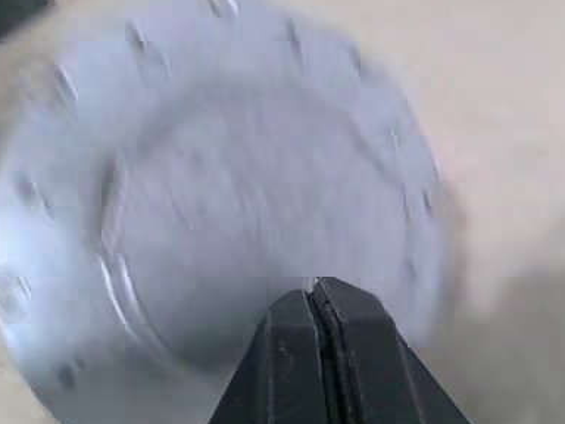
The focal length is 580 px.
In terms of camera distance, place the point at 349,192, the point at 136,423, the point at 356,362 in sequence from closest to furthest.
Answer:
the point at 356,362 → the point at 136,423 → the point at 349,192

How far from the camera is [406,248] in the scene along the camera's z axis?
0.394ft

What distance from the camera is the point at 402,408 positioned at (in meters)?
0.06

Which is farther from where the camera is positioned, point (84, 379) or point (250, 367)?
point (84, 379)

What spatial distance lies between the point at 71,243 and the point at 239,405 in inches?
1.78

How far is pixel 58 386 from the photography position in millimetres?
92

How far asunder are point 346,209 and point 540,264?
0.257 feet

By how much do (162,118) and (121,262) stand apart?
27 millimetres

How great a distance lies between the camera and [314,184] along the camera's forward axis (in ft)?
0.37

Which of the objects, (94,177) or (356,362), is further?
(94,177)

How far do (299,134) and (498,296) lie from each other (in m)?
0.08

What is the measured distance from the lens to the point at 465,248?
0.17 meters

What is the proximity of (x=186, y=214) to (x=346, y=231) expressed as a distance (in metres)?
0.03

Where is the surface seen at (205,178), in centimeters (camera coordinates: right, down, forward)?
(-1.4, -0.6, 10.6)

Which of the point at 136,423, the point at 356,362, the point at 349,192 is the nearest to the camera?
the point at 356,362

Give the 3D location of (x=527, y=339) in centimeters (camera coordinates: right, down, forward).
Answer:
(6.3, 3.3, 14.9)

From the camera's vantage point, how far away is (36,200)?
0.310 ft

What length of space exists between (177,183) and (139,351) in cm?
3.0

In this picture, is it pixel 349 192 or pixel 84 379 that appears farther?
pixel 349 192

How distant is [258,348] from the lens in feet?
0.24

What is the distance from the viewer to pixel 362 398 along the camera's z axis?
64 millimetres

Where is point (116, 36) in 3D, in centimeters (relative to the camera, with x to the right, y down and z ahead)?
(-2.9, -3.1, 10.3)

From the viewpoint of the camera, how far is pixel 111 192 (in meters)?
0.10
